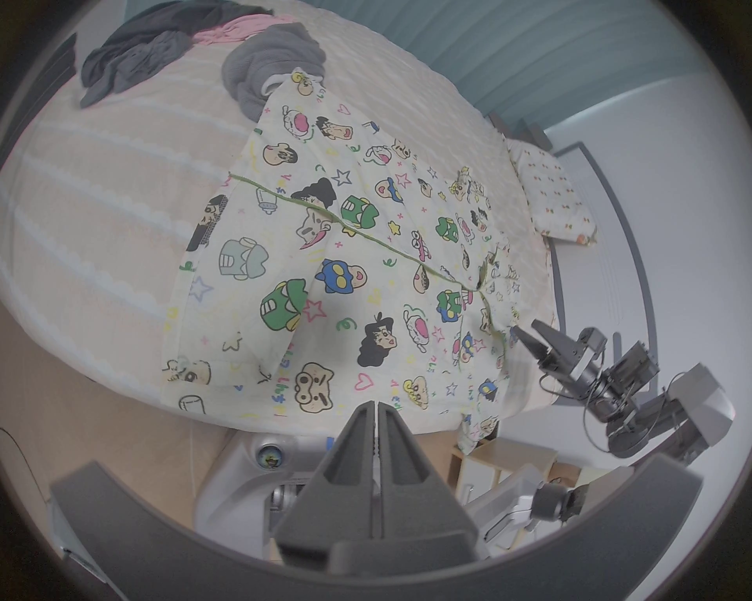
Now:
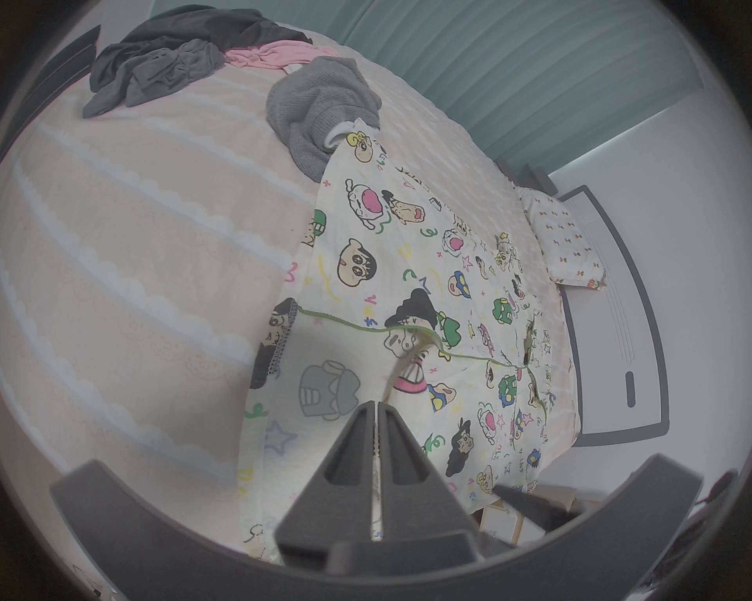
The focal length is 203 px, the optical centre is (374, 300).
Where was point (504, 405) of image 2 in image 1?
[445, 320]
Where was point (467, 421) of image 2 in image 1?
[388, 318]
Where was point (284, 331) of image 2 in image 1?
[215, 217]
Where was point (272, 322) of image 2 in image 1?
[206, 209]
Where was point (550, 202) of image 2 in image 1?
[541, 155]
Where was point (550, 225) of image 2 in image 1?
[539, 176]
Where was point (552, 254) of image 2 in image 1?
[537, 204]
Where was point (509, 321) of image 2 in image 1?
[455, 239]
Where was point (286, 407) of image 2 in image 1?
[208, 266]
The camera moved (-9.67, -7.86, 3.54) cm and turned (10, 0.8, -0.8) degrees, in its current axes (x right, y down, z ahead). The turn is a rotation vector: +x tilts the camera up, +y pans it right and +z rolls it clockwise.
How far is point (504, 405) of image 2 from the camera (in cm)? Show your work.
Match in image 1: (445, 320)
Lens distortion: too large to triangulate
Estimated depth ~ 25.9 cm
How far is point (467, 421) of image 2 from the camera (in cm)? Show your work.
Match in image 1: (388, 318)
Lens distortion: too large to triangulate
Estimated depth ~ 20.4 cm
